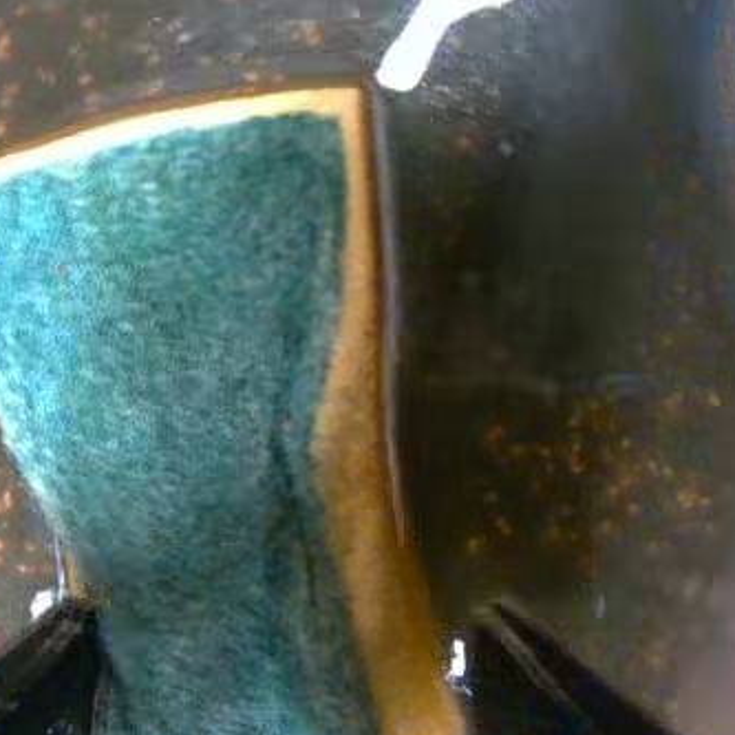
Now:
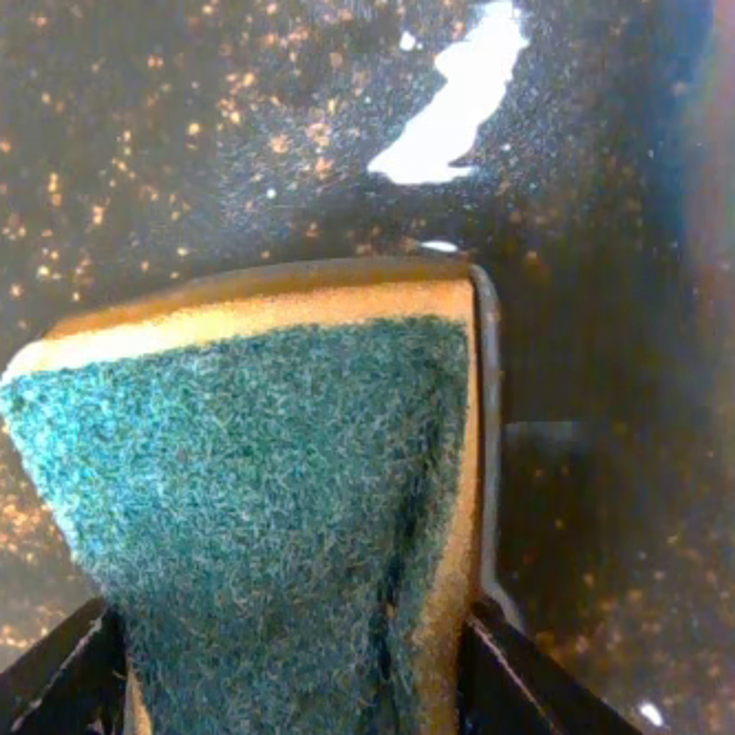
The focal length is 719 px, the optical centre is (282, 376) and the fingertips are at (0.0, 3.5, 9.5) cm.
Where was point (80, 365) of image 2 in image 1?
out of view
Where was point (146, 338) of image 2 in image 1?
[29, 156]
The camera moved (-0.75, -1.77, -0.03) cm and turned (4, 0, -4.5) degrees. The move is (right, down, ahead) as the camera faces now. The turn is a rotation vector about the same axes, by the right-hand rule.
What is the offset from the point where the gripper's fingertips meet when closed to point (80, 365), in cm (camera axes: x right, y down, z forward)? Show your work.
Match in image 1: out of view, so can't triangulate
Depth ≈ 8.2 cm
Right of the camera = (x − centre x) × depth / focal length = (80 − 282) × 8.2 / 719 = -2.3 cm
Down from the camera = (y − centre y) × depth / focal length = (365 − 376) × 8.2 / 719 = -0.1 cm
Offset = (right, down, depth) − fingertips = (-2.3, -0.1, 8.2) − (0.0, 3.5, 9.5) = (-2.3, -3.6, -1.3) cm
Would closing now pinch that exact spot? no
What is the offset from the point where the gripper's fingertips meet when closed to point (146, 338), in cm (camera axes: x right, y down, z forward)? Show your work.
Match in image 1: (29, 156)
Lens distortion: small
Corrected for the turn = (29, 156) rotated by (-4, 0, 4.5) degrees = (50, 191)
Parallax in y = 191 − 338 = -147 px
Pixels from centre = 191 − 376 = -185 px
Depth = (focal length × move down − pixels from centre × move ahead) / parallax = (719 × (-1.77) − (-185) × (-0.03)) / (-147) = (-1272.63 − 5.55) / (-147) = -1278.18 / (-147) = 8.7 cm
Right of the camera = (x − centre x) × depth / focal length = (146 − 282) × 8.7 / 719 = -1.6 cm
Down from the camera = (y − centre y) × depth / focal length = (338 − 376) × 8.7 / 719 = -0.5 cm
Offset = (right, down, depth) − fingertips = (-1.6, -0.5, 8.7) − (0.0, 3.5, 9.5) = (-1.6, -4.0, -0.8) cm
Would closing now pinch that exact spot? no
